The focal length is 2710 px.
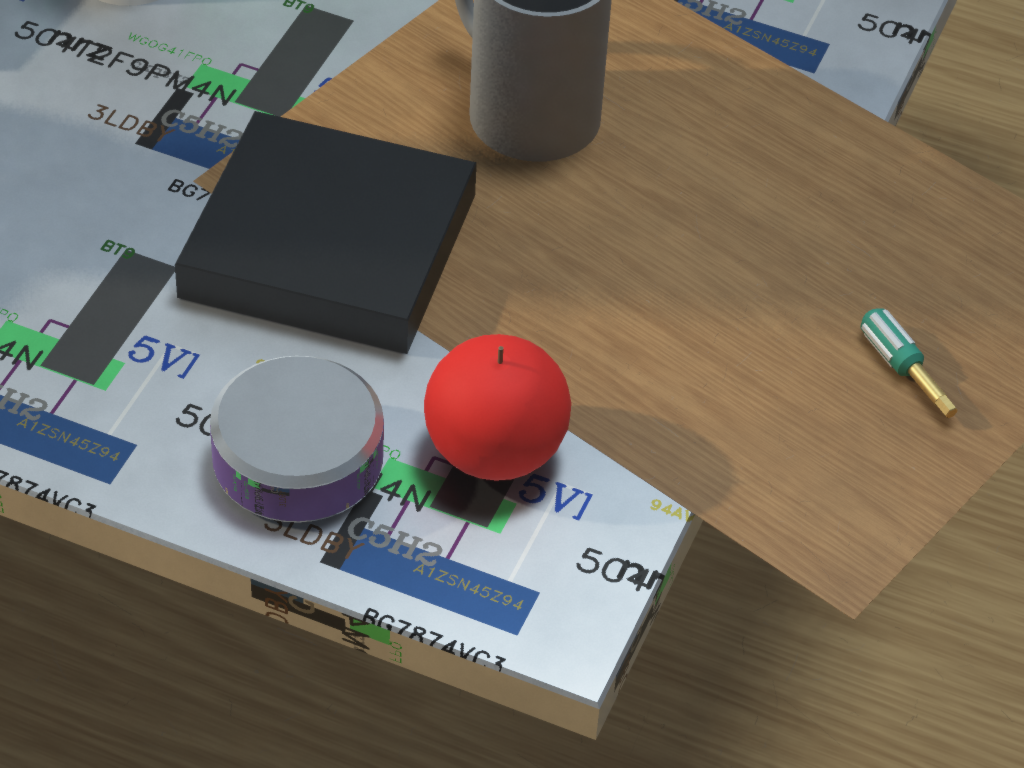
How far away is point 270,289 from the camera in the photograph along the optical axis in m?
1.40

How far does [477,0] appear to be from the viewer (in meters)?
1.45

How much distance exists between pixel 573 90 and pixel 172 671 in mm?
705

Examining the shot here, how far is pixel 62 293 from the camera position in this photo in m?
1.42

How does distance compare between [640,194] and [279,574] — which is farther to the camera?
[640,194]

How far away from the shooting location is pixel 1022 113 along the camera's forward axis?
2432 mm

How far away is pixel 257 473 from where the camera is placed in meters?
1.30

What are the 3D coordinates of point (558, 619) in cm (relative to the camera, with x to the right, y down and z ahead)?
(2.2, 11.3, 129.5)

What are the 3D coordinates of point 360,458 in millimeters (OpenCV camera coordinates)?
(-73, 36, 1313)

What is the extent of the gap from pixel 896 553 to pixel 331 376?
0.29 m

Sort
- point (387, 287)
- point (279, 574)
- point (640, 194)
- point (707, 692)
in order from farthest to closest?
point (707, 692) > point (640, 194) > point (387, 287) > point (279, 574)

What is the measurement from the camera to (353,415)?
132.8 cm

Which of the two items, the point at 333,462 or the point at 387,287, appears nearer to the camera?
the point at 333,462

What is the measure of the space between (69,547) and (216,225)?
0.70 meters

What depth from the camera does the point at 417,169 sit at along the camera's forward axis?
1454mm

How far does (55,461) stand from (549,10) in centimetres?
38.6

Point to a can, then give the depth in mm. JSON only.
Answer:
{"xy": [297, 438], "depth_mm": 1317}

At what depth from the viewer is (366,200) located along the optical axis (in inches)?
56.59
